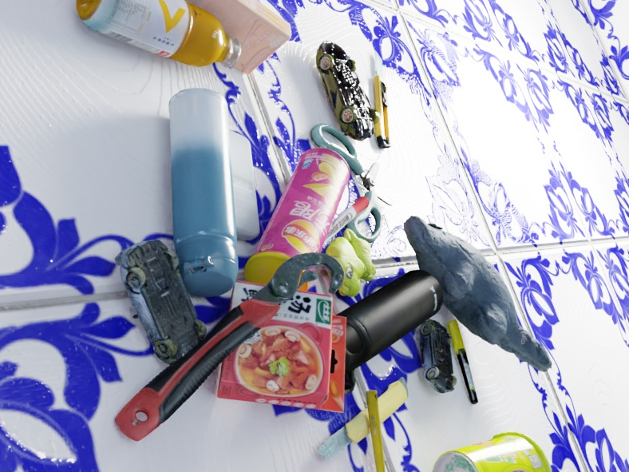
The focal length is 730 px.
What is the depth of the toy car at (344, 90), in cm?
107.3
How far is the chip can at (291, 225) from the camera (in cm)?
85.0
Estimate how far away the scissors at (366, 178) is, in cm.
101.0
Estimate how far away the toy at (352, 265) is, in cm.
92.3
